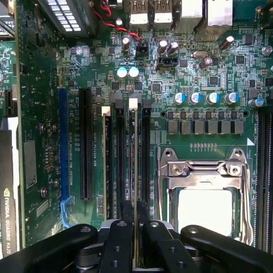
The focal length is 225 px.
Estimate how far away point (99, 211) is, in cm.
19.1
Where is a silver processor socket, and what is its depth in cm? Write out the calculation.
Pixel: (205, 191)
Opposite edges: (157, 196), (248, 196)
Size in pixels = 248 - 157 = 91 px
Actual size ~ 7.4 cm
Depth = focal length * actual size / size in pixels = 225 * 7.4 / 91 = 18.3 cm
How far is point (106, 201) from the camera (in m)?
0.18
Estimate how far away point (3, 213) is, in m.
0.12
